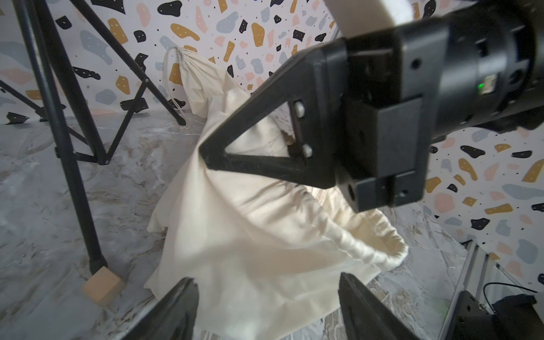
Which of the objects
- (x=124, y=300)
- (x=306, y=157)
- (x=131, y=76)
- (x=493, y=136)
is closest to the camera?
(x=306, y=157)

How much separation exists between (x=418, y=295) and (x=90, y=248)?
0.584 meters

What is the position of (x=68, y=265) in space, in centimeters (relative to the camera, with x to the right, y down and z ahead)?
(-27.4, 11.3, 26.0)

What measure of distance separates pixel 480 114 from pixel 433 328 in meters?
0.469

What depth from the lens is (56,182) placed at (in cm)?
31.7

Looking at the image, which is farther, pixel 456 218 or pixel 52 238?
pixel 456 218

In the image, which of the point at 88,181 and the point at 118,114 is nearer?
the point at 88,181

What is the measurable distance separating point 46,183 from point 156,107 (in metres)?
0.274

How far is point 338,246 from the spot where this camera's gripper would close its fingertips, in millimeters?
47

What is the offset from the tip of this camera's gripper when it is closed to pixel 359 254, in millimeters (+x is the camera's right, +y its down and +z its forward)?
(55, -7, 19)

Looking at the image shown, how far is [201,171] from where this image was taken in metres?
0.124

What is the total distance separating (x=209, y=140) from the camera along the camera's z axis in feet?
0.353

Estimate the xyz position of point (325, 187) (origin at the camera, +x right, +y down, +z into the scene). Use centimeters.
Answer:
(3.3, 0.6, 10.9)

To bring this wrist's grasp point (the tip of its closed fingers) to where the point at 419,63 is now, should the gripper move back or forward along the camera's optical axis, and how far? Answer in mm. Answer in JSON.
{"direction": "back", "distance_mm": 36}

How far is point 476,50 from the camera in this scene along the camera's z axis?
0.251 ft

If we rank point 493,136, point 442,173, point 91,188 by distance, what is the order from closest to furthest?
point 91,188, point 493,136, point 442,173

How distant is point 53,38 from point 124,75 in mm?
241

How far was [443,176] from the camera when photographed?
23.07 inches

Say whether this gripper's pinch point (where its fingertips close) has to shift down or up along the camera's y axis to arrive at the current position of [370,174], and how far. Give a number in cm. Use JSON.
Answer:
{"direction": "up", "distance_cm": 5.1}

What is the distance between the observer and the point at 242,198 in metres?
0.123

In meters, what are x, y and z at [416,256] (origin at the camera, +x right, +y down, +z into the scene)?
(0.359, 0.182, 0.462)

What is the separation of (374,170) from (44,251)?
0.407 m

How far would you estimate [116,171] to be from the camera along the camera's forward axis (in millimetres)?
358

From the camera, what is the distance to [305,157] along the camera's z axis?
0.102 meters

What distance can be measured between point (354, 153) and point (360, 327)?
6.8 cm

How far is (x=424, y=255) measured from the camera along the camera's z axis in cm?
47.2

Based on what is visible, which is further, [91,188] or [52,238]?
[91,188]
